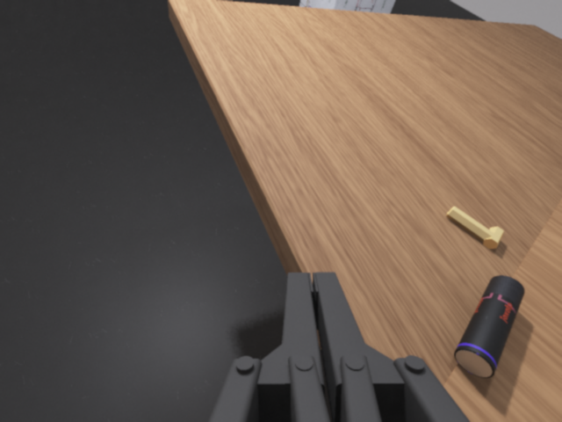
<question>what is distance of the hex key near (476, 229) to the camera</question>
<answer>Somewhere near 0.222 m.</answer>
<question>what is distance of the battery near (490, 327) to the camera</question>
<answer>Somewhere near 0.158 m.</answer>
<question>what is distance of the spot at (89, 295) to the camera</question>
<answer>Somewhere near 0.908 m.</answer>
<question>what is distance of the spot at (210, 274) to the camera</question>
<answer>Somewhere near 1.026 m.</answer>
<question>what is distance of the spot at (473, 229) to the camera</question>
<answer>Somewhere near 0.223 m.</answer>
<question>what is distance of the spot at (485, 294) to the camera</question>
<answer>Somewhere near 0.181 m.</answer>
